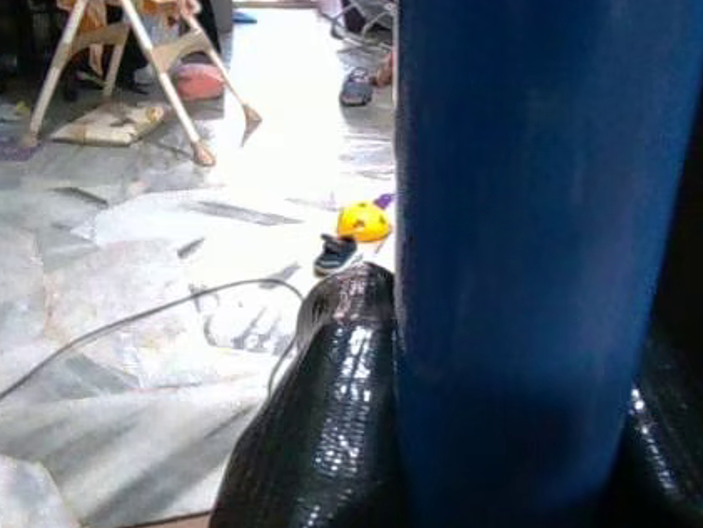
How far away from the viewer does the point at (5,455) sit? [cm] Depth: 118 cm.
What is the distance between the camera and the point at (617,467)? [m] It's 0.06 m away.
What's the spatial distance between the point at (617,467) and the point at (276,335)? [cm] About 143 cm.
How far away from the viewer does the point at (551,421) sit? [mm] The depth is 55 mm.
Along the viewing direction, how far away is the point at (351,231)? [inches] I'd estimate 72 in.
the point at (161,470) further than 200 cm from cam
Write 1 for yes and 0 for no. 0
